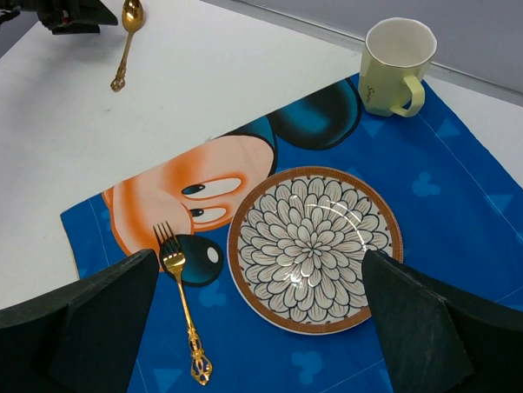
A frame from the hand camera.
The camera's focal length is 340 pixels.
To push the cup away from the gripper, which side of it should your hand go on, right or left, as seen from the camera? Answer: Left
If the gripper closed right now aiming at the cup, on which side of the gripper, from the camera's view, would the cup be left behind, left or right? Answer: Right
